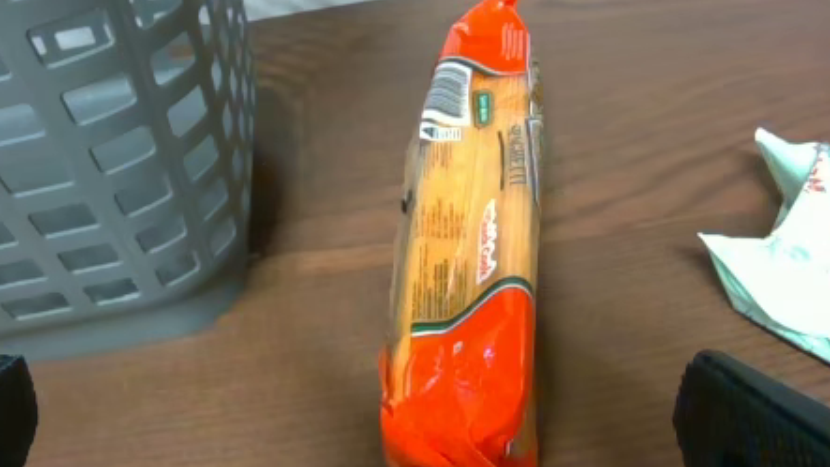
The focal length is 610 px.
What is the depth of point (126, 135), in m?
0.223
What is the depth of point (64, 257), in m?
0.244
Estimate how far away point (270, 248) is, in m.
0.341
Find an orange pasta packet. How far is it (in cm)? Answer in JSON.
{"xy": [458, 357], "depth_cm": 20.1}
